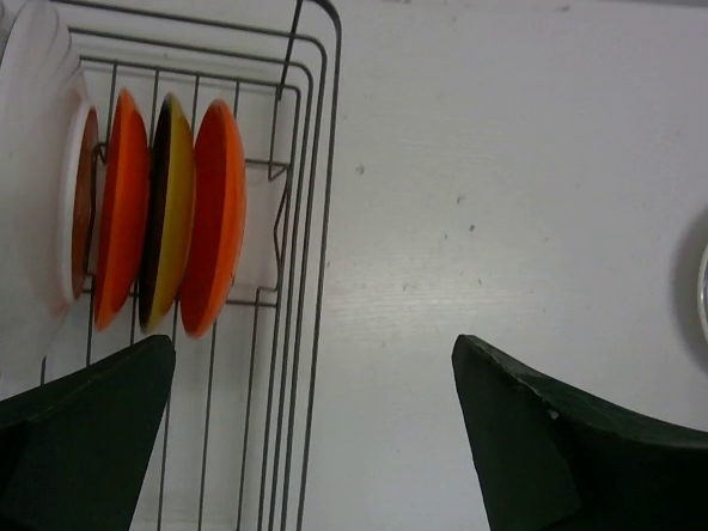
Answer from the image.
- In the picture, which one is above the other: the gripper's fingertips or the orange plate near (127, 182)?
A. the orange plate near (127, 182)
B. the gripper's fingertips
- A
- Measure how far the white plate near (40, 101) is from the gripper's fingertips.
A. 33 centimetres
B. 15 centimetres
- B
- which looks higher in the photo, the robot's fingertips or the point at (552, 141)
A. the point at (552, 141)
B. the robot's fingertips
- A
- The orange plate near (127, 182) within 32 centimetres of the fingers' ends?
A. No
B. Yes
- B
